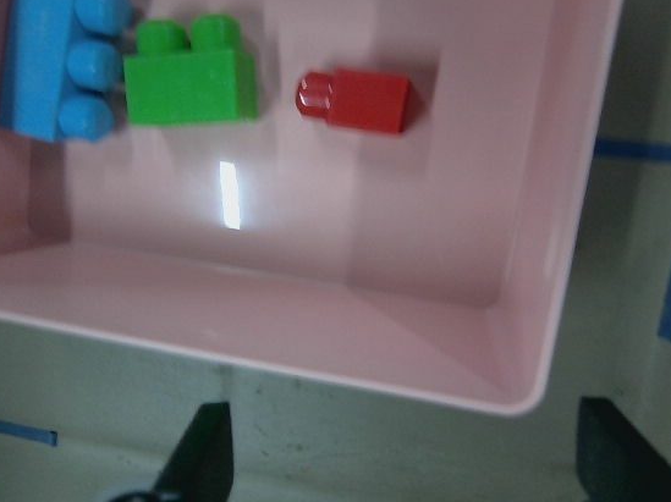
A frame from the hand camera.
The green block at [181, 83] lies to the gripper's left.
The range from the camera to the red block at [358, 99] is 29.1 cm.
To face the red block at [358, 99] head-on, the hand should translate 1.3 cm left and 9.9 cm up.
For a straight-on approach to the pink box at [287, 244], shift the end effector 5.6 cm left and 1.6 cm up.
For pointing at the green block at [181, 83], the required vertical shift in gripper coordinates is up.
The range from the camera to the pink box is 34.3 cm.
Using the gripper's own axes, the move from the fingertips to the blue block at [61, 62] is 17.8 cm left, 12.1 cm up and 16.9 cm forward.
